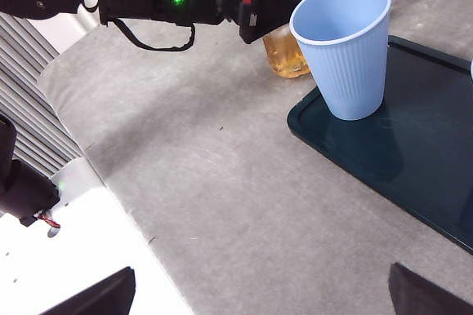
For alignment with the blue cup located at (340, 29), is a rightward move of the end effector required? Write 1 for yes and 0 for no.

1

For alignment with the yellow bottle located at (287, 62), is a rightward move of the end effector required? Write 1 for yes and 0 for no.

1

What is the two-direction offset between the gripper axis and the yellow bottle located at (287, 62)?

2.8 cm to the right, 5.4 cm up

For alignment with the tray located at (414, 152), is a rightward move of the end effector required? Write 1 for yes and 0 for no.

1

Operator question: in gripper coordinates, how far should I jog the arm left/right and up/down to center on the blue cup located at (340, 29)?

7.5 cm to the right, 8.6 cm up

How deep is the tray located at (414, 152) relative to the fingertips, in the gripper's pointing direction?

22.0 cm

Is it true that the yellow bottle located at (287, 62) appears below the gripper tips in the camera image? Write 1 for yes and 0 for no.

0

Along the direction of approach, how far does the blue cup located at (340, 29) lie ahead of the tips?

28.3 cm

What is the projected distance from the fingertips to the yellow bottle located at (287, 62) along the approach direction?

34.2 cm

